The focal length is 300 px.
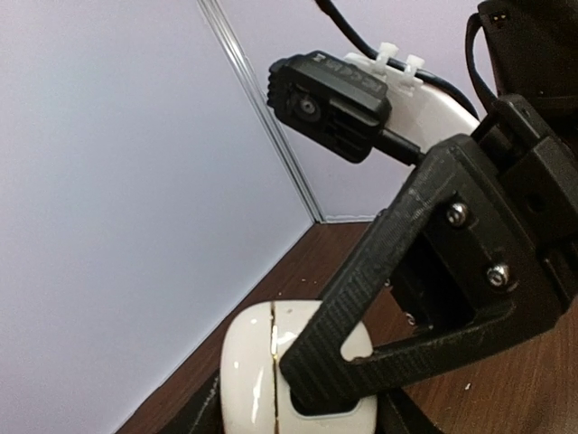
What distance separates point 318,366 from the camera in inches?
2.71

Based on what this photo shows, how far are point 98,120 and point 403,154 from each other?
621 mm

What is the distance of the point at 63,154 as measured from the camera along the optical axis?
0.456 m

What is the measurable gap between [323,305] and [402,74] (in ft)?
0.304

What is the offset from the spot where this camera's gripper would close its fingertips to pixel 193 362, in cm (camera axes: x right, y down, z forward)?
(-21.4, 22.6, 46.7)

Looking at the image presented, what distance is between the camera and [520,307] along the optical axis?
0.215 feet

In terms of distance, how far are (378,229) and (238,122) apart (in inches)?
29.26

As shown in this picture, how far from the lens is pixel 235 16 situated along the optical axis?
0.668 meters

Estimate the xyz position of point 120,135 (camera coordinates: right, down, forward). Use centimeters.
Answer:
(-36.6, -18.8, 53.9)

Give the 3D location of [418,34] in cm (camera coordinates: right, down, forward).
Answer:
(22.6, -35.6, 45.9)

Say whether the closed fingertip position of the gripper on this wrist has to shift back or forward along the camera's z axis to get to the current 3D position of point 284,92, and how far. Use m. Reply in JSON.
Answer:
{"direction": "forward", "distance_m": 0.030}

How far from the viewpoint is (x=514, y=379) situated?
25.8 centimetres

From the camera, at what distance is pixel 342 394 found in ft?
0.220

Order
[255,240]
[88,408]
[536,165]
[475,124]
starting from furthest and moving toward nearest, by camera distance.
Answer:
[255,240] > [88,408] > [475,124] > [536,165]

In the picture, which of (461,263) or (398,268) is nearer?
(461,263)

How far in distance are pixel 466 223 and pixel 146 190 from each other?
0.623m

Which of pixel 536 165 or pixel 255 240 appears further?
pixel 255 240

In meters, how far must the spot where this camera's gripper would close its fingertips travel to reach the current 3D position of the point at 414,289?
0.054

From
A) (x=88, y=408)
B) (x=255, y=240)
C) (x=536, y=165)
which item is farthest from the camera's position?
(x=255, y=240)

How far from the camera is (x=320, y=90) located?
112 mm

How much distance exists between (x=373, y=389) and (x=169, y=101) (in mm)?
711

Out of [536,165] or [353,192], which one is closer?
[536,165]

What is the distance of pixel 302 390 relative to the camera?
0.067m

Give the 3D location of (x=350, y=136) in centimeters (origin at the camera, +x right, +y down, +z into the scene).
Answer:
(2.2, -3.7, 11.9)

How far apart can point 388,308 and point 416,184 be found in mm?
427

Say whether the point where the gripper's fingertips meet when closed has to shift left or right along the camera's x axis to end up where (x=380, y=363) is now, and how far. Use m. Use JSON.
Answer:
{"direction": "right", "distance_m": 0.020}

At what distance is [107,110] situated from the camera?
516 mm
